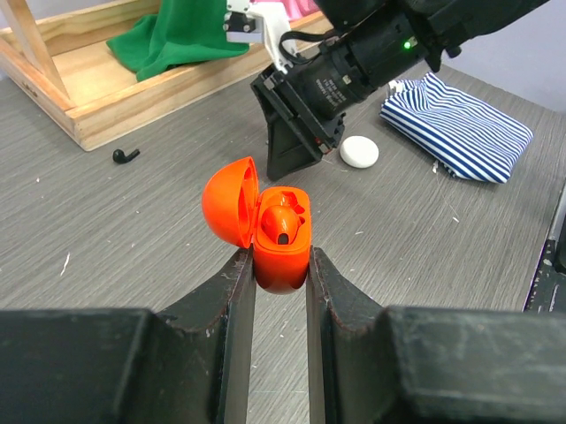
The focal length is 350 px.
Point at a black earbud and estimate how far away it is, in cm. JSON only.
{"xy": [118, 156], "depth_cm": 40.2}
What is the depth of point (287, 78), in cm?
30.9
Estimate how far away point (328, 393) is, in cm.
6.9
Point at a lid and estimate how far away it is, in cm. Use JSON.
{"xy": [231, 194], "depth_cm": 11.5}
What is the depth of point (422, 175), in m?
0.45
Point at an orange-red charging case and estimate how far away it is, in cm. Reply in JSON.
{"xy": [271, 220], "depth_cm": 12.0}
